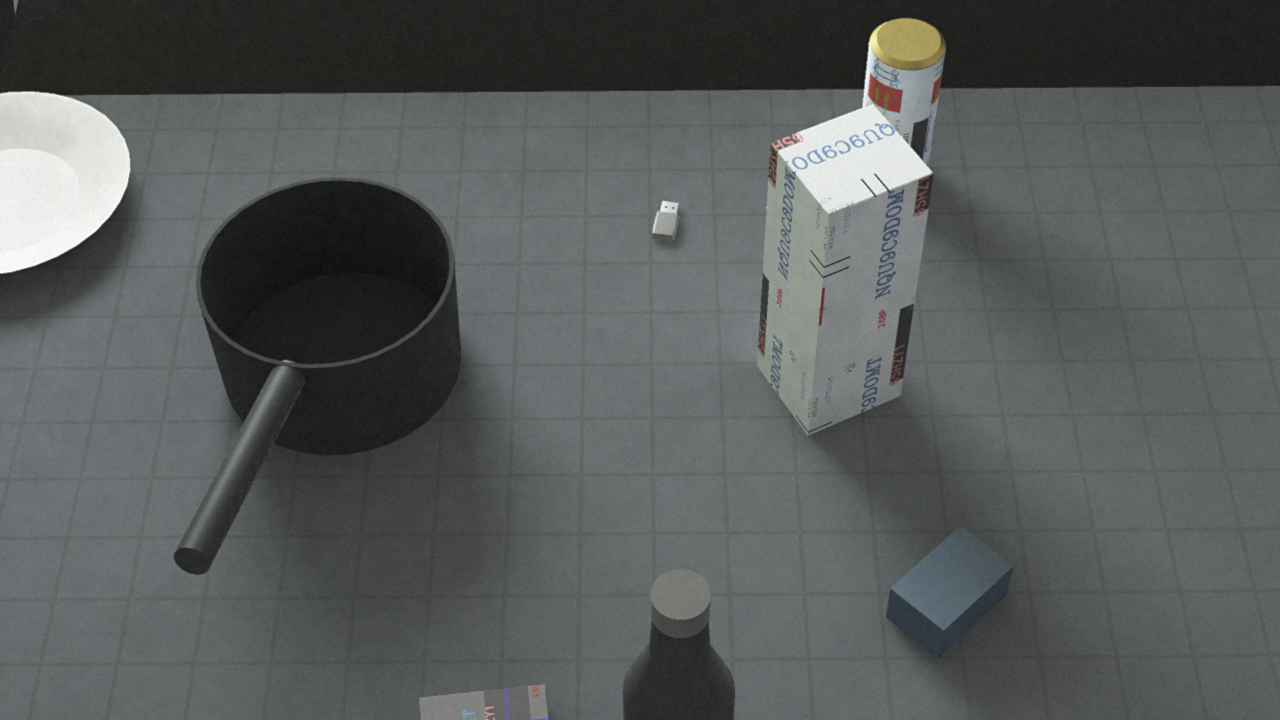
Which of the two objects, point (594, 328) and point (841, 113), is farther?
point (841, 113)

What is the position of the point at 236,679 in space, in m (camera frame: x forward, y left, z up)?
(1.239, 0.248, -0.196)

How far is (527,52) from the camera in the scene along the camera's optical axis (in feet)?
6.172

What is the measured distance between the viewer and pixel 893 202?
3.984 feet

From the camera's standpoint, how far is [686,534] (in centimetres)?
130.6

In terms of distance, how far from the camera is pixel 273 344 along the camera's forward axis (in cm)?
140.6

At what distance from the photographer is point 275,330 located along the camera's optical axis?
1414 millimetres

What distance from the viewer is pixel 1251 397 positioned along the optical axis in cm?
137.6

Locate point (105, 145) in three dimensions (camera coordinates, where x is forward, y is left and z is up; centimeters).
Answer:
(151.4, 40.2, 16.1)

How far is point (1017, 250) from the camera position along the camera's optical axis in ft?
4.806

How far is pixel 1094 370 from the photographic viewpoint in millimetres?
1392

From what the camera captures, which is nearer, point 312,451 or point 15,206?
point 312,451

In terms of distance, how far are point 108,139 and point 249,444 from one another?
15.80 inches

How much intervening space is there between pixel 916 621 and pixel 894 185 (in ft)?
0.879

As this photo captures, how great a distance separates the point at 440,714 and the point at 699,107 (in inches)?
22.62

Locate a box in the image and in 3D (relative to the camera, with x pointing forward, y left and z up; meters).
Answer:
[841,266], at (1.236, -0.124, 0.057)

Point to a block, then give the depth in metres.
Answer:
(949, 591), 1.238 metres

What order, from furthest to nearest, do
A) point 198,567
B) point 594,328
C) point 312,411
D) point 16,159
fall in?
point 16,159, point 594,328, point 312,411, point 198,567

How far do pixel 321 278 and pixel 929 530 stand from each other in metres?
0.470
